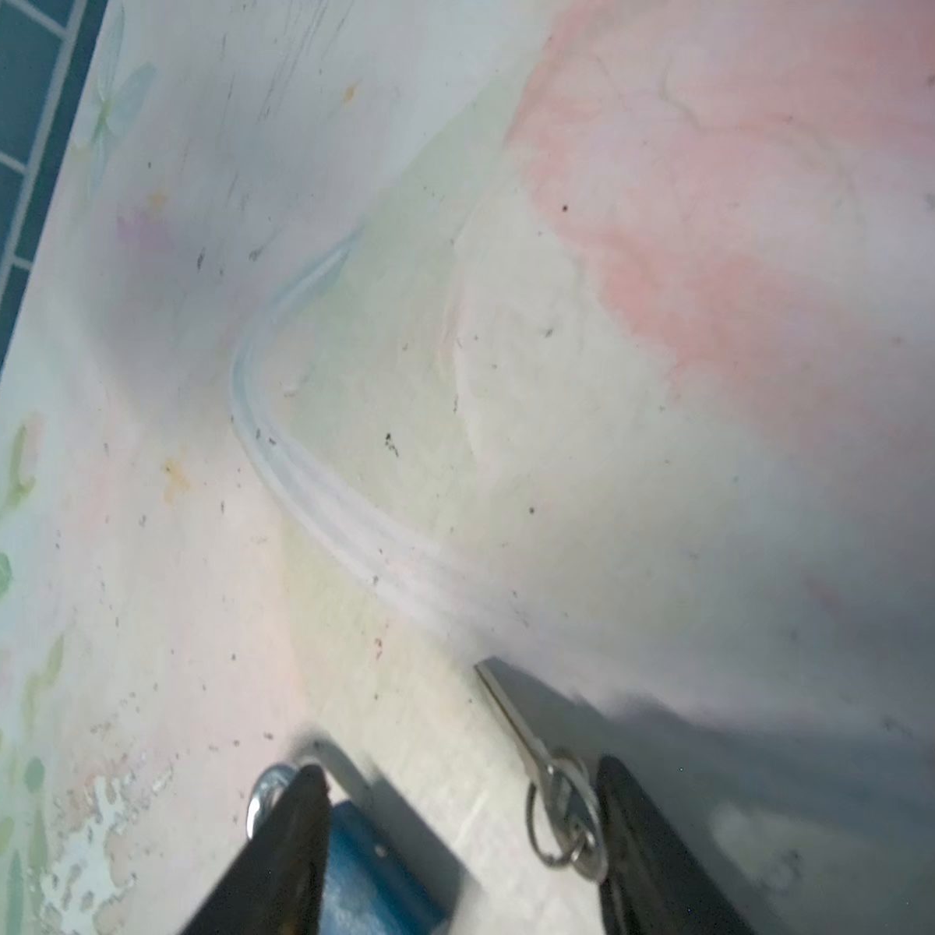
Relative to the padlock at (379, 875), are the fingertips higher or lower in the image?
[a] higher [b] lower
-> [a]
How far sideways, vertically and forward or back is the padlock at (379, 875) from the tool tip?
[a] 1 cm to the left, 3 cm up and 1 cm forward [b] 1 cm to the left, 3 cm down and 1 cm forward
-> [b]
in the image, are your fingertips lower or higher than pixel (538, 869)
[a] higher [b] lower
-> [a]
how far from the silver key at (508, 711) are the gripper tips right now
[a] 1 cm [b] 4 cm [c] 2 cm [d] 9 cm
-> [c]
